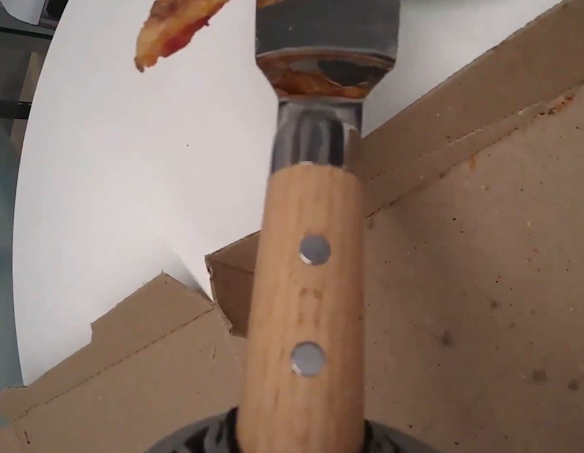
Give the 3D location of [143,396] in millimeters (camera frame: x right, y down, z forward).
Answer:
(-119, 133, 362)

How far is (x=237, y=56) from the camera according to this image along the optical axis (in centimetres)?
28.3

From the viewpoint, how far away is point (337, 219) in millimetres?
123

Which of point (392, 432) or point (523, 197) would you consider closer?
point (392, 432)

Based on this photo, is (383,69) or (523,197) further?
(523,197)

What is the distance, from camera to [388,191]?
0.710 ft

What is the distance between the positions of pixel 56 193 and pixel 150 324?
0.19 meters

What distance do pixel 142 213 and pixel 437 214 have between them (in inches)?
8.88

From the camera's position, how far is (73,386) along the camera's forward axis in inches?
16.70

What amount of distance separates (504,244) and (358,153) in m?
0.09

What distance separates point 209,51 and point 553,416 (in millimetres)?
271

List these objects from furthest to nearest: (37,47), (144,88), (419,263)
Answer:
(37,47), (144,88), (419,263)

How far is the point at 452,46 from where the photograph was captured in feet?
0.67

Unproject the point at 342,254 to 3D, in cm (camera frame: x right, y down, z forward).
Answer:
(1.3, 0.6, 11.9)

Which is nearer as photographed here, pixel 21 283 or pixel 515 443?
pixel 515 443

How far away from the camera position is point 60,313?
453 mm

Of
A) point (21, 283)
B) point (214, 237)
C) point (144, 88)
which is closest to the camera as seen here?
point (214, 237)

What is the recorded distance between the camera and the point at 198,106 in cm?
30.6

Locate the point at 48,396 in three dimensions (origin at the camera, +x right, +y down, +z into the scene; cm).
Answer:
(-24.9, 16.9, 45.3)

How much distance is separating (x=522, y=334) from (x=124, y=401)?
321 millimetres

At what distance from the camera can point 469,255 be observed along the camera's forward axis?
202 millimetres

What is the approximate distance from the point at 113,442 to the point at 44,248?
0.20 metres

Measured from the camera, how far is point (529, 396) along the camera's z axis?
18.7cm
